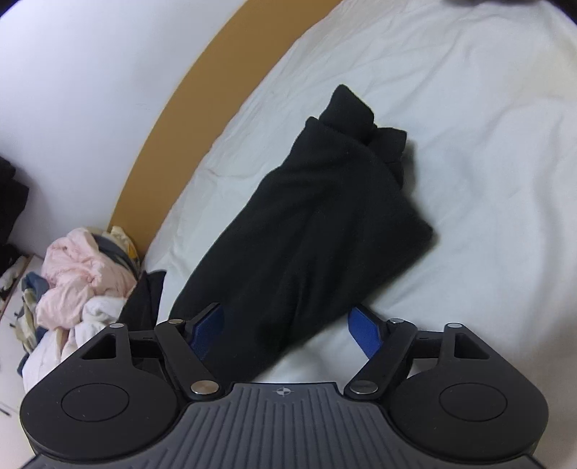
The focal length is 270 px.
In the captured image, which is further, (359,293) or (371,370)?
(359,293)

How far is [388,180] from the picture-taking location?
133 millimetres

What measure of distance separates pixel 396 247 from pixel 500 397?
0.293 ft

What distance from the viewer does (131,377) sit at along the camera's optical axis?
0.189 ft

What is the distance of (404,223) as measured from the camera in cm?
12.5

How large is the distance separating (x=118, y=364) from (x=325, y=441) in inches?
2.29

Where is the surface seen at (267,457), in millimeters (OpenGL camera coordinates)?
(-5, -38, -42)

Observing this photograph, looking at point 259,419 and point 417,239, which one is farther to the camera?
point 417,239

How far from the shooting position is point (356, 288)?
5.32 inches

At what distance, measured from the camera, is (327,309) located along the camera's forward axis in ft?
0.48

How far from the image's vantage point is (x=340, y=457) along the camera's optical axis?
42mm

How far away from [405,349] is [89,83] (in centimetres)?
91.8

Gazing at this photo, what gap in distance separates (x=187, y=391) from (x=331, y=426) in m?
0.04

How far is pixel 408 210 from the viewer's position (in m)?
0.12

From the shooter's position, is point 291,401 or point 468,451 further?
point 291,401

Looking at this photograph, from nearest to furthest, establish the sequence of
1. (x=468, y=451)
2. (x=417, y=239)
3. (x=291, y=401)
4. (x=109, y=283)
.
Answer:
(x=468, y=451)
(x=291, y=401)
(x=417, y=239)
(x=109, y=283)

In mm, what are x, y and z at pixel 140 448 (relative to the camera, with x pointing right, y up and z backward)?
(-31, -39, -39)

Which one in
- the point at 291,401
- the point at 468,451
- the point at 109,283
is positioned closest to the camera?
the point at 468,451

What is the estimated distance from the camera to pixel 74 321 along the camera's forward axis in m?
0.77

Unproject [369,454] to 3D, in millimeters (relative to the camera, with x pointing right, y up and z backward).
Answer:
(15, -38, -42)

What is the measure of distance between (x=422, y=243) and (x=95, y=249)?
987 millimetres

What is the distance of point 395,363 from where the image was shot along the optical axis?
7.2 cm

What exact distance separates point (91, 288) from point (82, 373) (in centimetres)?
101.2
